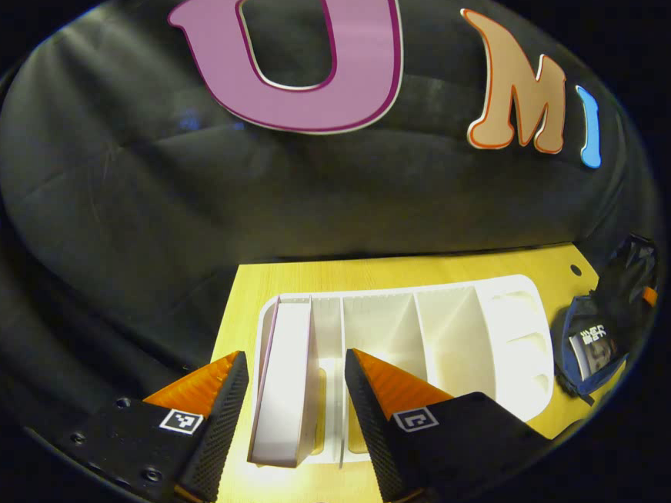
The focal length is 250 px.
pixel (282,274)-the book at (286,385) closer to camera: The book at (286,385).
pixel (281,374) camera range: 12.9 centimeters.
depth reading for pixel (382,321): 26.7 centimeters.
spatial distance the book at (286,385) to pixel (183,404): 6.6 centimeters.
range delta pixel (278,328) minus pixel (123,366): -15.2 centimeters.
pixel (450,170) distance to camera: 33.2 centimeters.
